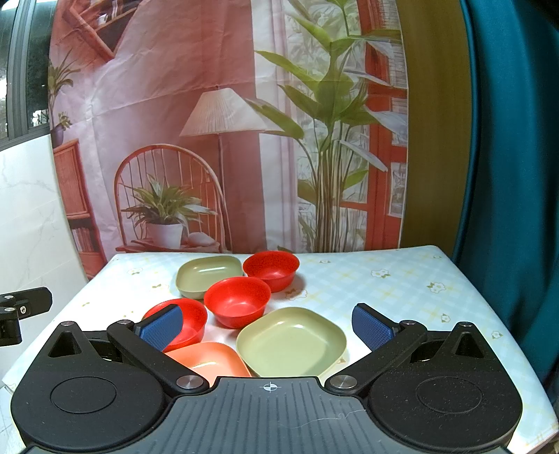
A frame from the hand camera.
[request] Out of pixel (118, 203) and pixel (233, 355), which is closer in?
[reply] Pixel (233, 355).
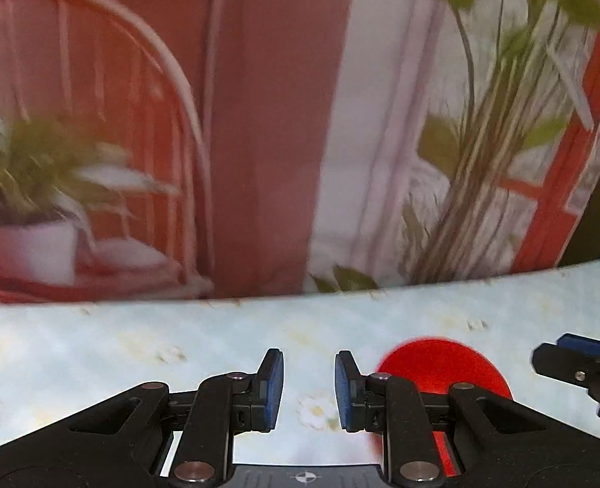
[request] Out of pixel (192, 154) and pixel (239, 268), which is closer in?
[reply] Pixel (192, 154).
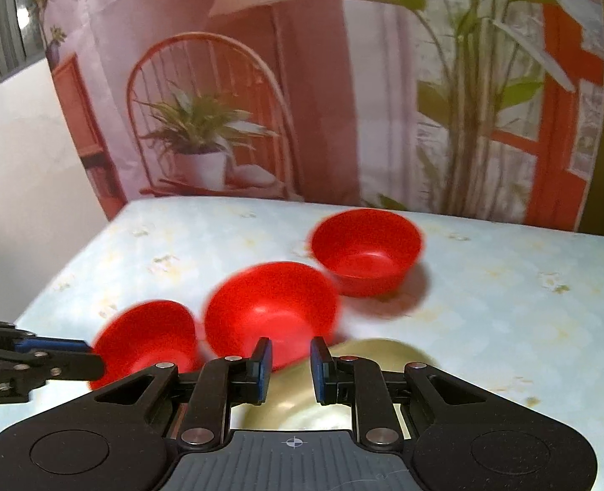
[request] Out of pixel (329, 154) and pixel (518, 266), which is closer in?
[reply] Pixel (518, 266).
